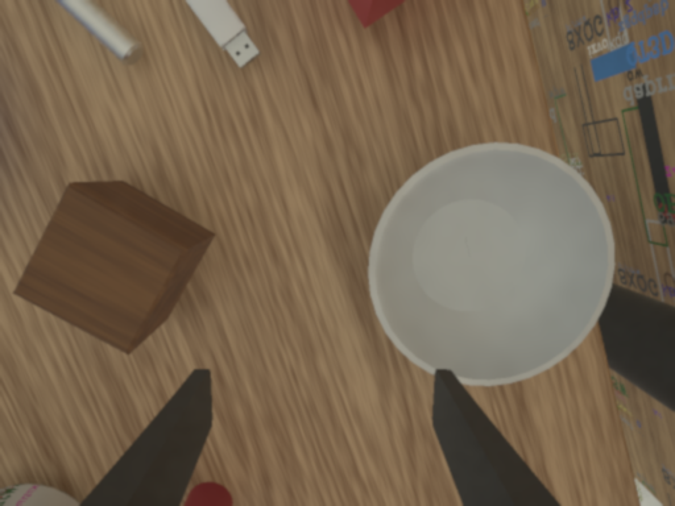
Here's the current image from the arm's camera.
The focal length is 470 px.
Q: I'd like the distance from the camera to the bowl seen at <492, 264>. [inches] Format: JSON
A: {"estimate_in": 9.7}
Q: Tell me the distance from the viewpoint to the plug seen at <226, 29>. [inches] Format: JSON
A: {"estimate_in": 8.6}
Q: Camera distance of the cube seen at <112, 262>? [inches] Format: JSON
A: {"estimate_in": 7.5}
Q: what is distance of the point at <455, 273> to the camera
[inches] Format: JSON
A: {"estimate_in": 9.7}
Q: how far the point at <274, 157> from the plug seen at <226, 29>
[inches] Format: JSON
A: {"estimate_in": 2.4}
